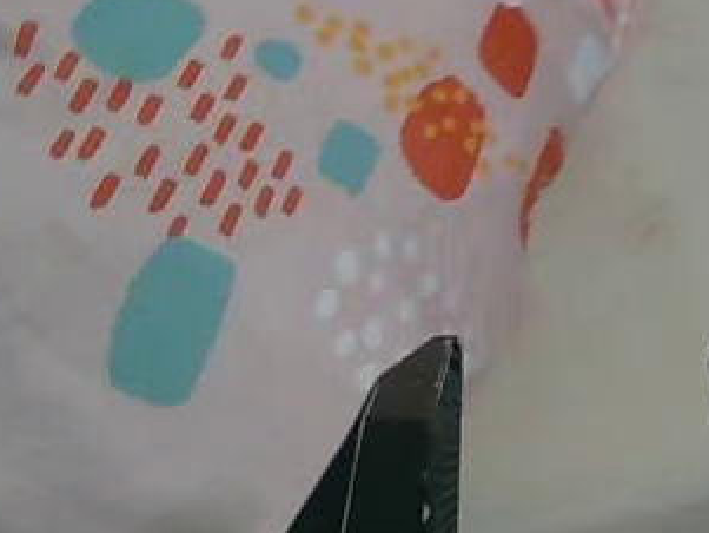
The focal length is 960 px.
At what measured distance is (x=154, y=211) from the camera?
24.9cm

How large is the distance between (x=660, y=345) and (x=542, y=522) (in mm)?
91

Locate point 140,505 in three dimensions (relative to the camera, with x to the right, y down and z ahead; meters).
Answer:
(-0.049, 0.056, 0.239)

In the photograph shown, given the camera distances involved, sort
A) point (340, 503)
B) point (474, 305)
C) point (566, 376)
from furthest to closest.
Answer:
1. point (566, 376)
2. point (474, 305)
3. point (340, 503)

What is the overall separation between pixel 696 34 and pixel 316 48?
275 mm

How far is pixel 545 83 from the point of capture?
0.32m

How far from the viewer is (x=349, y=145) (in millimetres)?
269

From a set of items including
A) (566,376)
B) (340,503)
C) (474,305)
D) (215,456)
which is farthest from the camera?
(566,376)

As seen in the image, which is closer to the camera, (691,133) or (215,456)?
(215,456)

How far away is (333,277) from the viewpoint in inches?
10.13

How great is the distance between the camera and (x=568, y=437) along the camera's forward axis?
0.38 meters

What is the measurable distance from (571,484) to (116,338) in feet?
0.66

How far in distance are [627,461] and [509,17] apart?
18.0 cm

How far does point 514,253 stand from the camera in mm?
316

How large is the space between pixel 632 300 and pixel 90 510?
0.811 feet

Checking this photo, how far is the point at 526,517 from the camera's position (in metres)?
0.36

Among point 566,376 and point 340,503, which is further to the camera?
point 566,376

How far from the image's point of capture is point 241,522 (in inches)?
9.43

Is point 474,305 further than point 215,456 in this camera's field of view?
Yes

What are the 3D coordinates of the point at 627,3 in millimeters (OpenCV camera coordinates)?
(110, -107, 377)

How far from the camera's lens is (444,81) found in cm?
28.9

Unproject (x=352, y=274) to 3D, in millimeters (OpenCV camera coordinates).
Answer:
(0, 2, 260)

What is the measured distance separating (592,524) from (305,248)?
0.18 metres
